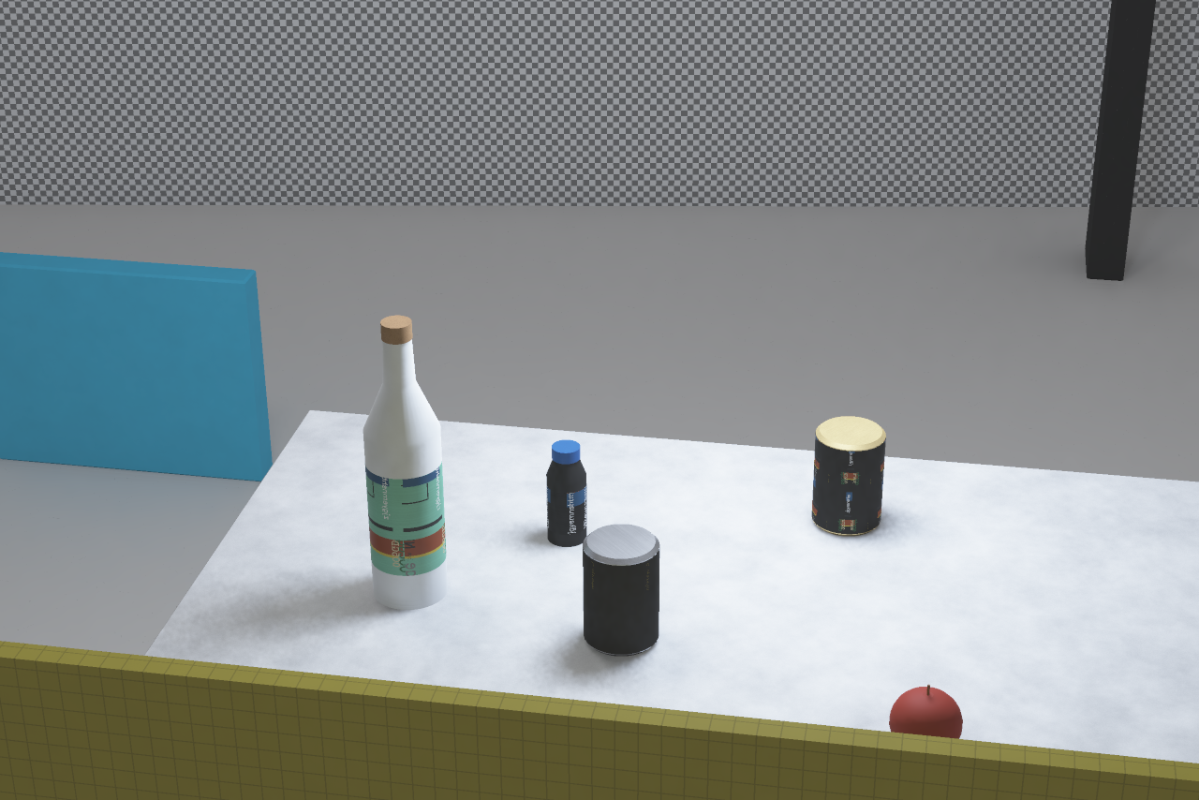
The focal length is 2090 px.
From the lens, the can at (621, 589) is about 1.99 m away.
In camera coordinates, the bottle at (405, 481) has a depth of 2.04 m.
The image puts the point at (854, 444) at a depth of 2.18 m.
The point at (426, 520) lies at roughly 2.07 m from the camera.
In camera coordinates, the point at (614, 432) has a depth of 3.87 m.
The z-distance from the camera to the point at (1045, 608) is 2.10 m.
